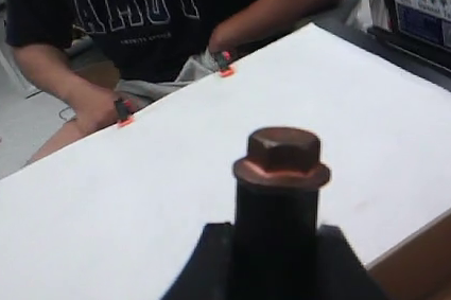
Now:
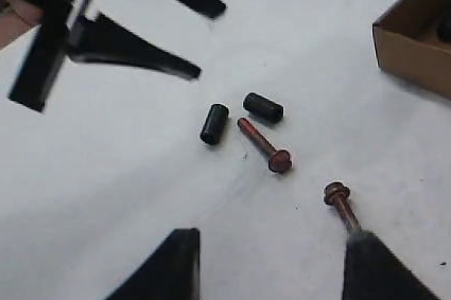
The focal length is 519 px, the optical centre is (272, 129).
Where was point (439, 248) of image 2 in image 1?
out of view
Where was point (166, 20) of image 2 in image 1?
[148, 185]
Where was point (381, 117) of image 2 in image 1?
out of view
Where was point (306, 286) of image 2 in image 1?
out of view
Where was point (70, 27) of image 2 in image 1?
out of view
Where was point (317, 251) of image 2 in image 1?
out of view
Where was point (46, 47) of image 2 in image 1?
out of view
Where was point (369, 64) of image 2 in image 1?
out of view
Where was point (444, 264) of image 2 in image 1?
out of view
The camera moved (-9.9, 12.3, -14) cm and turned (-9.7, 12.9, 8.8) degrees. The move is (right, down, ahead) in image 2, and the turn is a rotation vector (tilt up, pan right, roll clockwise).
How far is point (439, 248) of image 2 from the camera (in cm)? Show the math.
Match in image 1: out of view, so can't triangulate
Depth by eye ≈ 34.4 cm
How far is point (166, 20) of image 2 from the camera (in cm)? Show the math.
Match in image 1: (148, 185)
Lens distortion: small
Without the rotation = (148, 185) rotated by (9.7, -12.9, -8.8) degrees = (21, 127)
Disparity in x = 21 - 166 = -145 px
Pixels from centre = 21 - 272 = -251 px
Depth = (focal length × move right - pixels from centre × move ahead) / disparity = (519 × (-9.9) - (-251) × (-14)) / (-145) = (-5138.1 - 3514) / (-145) = -8652.1 / (-145) = 59.7 cm
